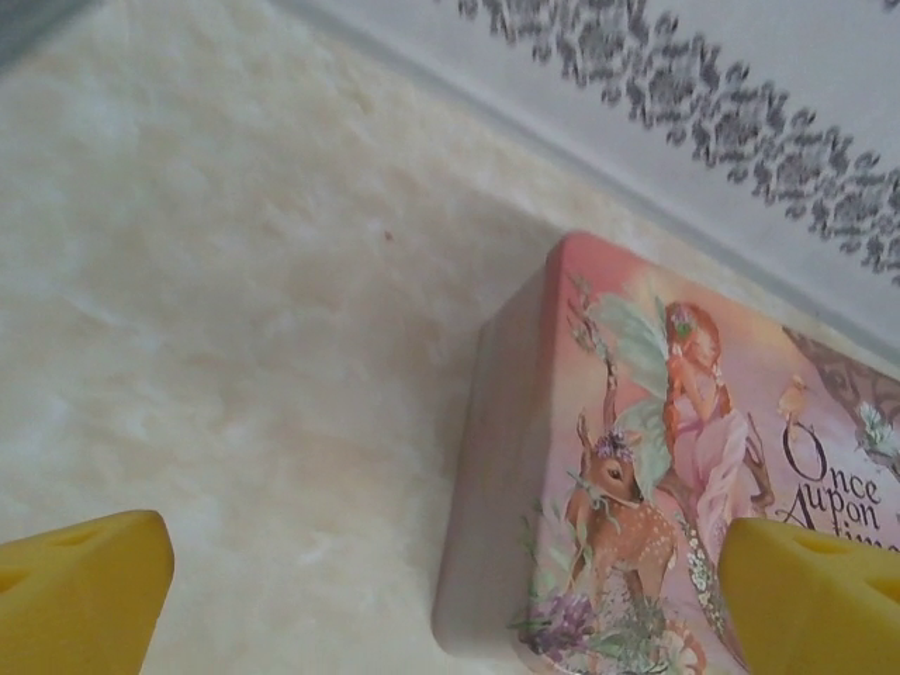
left/right shift for the flat rectangular pink metal tin seen at <619, 422> ... 0.07 meters right
jaw tips to the flat rectangular pink metal tin seen at <619, 422> forward along the gripper's axis ... 0.11 meters
